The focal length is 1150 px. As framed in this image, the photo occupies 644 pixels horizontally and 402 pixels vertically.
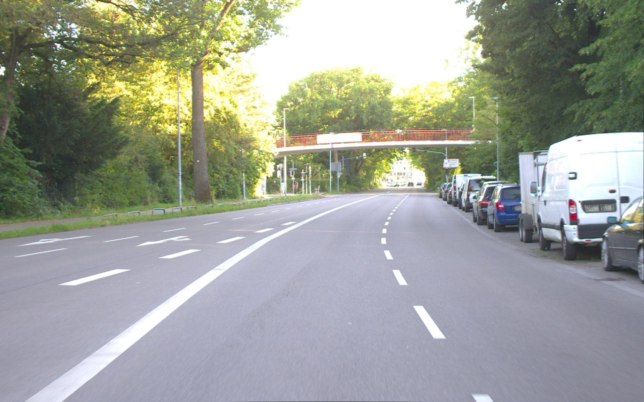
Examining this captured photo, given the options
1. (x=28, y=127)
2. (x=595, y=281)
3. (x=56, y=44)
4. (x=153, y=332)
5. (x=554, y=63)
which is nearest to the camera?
(x=153, y=332)

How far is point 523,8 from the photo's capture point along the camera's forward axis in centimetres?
3897

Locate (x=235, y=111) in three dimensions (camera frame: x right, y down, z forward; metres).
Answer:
(-5.70, -5.76, 78.05)

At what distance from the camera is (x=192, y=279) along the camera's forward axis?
58.4ft

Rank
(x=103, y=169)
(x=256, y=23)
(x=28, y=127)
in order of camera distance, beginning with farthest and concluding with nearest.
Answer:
(x=256, y=23)
(x=103, y=169)
(x=28, y=127)

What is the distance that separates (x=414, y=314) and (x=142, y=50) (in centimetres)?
3407

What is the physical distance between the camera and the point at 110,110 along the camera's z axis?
51536 mm

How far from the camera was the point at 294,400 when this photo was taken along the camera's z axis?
8080 millimetres

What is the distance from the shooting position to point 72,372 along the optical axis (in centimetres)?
920

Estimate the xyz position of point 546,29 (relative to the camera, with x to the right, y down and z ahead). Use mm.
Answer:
(7718, -5643, 39081)

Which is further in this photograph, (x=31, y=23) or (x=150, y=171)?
(x=150, y=171)

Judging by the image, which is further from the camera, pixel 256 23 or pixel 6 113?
pixel 256 23

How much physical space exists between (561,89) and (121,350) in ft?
104

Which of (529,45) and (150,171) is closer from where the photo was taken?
(529,45)

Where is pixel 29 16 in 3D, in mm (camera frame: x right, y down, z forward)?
(-10128, -6262, 40044)

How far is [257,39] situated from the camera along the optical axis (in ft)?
225

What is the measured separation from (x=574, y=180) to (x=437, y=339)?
487 inches

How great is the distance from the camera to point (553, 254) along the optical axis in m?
25.6

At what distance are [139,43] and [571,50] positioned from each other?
16.9 metres

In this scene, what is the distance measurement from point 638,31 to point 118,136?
2706 centimetres

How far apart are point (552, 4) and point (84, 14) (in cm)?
1646

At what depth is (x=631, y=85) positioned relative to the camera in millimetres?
28300

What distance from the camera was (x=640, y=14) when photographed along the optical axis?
2678cm
